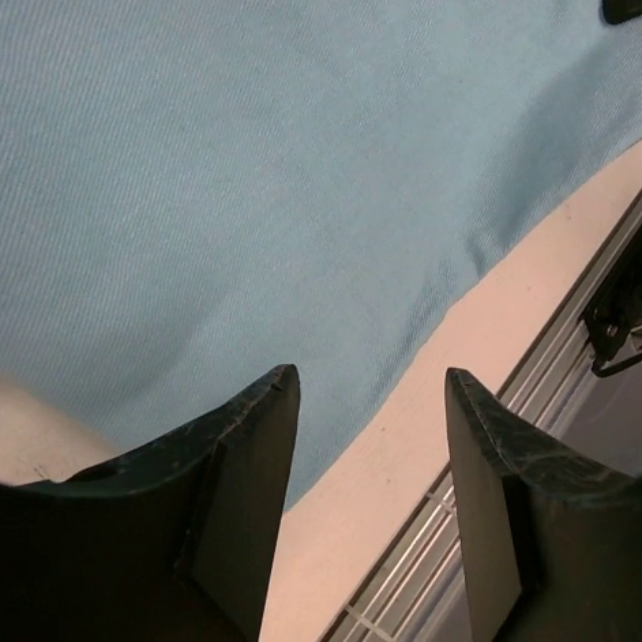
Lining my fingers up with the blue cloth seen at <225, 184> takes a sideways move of 6.4 cm to the left.
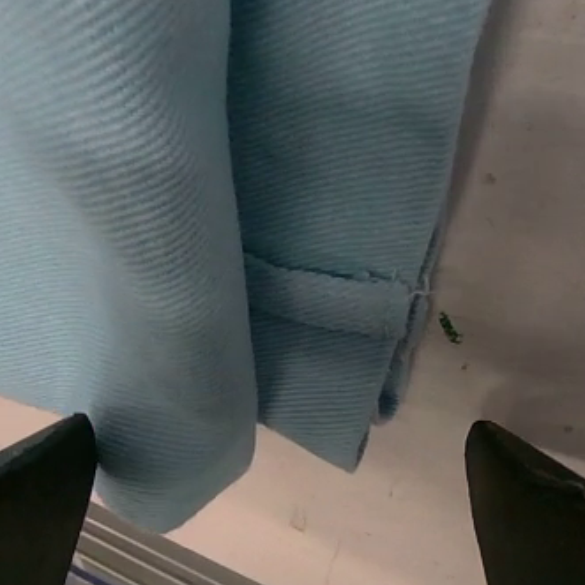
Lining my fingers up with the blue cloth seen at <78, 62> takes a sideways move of 2.5 cm to the left.
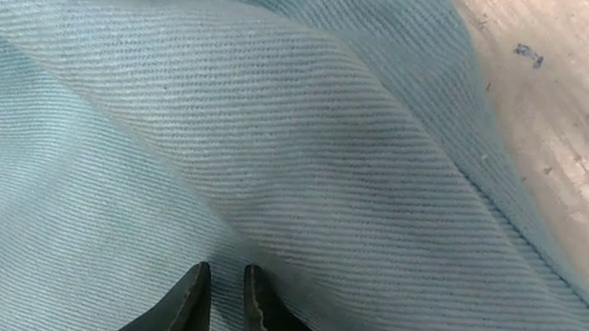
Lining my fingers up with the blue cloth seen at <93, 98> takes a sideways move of 3.4 cm to the left.
